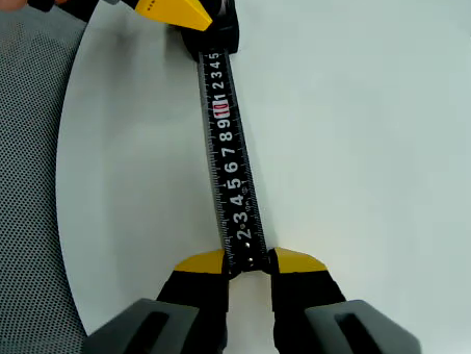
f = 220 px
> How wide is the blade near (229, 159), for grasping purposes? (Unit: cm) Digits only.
2.2
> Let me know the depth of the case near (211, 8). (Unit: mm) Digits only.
126
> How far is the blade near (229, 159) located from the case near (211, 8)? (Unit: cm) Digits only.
10.2
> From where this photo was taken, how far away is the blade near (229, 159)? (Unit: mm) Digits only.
126
